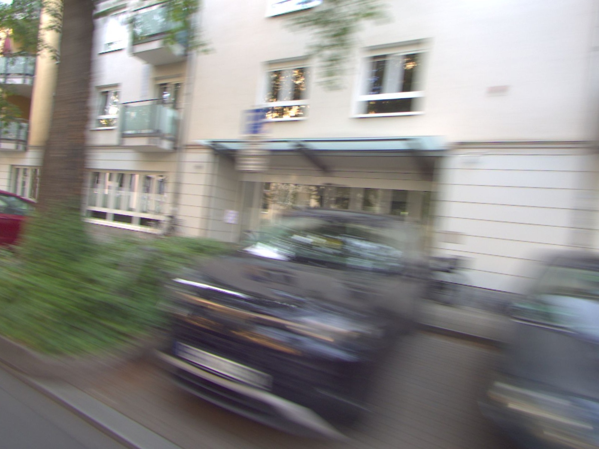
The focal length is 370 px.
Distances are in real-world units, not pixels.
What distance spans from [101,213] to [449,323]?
1415cm

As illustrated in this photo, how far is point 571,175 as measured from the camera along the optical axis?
6940 mm

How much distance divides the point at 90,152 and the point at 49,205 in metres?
0.79

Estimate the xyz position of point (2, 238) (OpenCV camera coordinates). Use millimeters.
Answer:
(-6420, 290, 7714)

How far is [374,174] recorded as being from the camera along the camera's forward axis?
10046 millimetres

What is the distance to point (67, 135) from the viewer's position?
424 cm

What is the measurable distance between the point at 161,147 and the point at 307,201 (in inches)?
212

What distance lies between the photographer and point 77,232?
4.30 m

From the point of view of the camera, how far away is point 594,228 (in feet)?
22.1

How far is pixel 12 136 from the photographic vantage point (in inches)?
638

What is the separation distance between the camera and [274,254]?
142 inches

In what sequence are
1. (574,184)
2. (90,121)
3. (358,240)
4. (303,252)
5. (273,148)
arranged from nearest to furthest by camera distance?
(303,252) < (90,121) < (358,240) < (574,184) < (273,148)

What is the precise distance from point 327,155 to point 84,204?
5.90 m

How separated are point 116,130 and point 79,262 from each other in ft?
34.9

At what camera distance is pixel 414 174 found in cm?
954

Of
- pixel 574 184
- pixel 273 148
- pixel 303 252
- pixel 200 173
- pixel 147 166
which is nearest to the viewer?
pixel 303 252

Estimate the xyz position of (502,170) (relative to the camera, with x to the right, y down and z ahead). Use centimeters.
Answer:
(395, -101, 742)

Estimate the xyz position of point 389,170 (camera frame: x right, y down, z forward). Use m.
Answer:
(2.36, -1.36, 9.84)

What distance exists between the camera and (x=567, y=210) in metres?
6.93

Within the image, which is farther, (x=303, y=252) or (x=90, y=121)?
(x=90, y=121)

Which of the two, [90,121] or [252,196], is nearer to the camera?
[90,121]

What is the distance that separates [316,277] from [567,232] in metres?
6.18

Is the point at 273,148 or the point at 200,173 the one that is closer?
the point at 273,148
